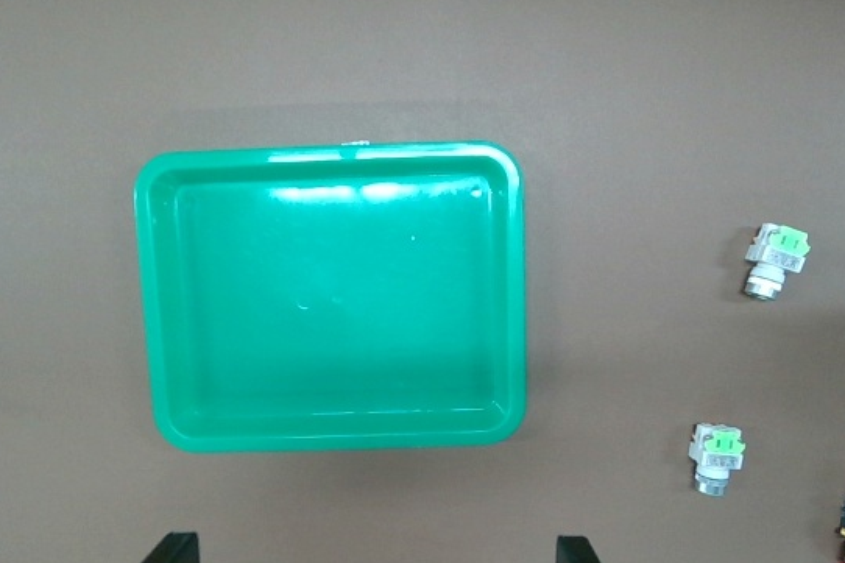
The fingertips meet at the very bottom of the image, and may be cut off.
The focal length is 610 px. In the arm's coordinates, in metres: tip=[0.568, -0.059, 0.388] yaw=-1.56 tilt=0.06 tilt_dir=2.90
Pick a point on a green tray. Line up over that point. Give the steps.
Green tray: pixel (334, 314)
Going straight down, the gripper lands at: (414, 323)
Gap right in the image ~ -0.073 m
Gap up in the image ~ 0.010 m
Image right, in the arm's axes = (cos(yaw), sin(yaw)) = (cos(-1.56), sin(-1.56)) = (0.011, -1.000)
Image up, in the arm's axes = (-sin(yaw), cos(yaw)) = (1.000, 0.011)
Move = gap right * image right + gap up * image up = -0.073 * (0.011, -1.000) + 0.010 * (1.000, 0.011) = (0.009, 0.073) m
Target = tip + move = (0.568, -0.059) + (0.009, 0.073) = (0.577, 0.014) m
Length of the move = sqrt(0.009**2 + 0.073**2) = 0.074 m
Lined up before moving (within 0.02 m)? 0.074 >= 0.02, so no
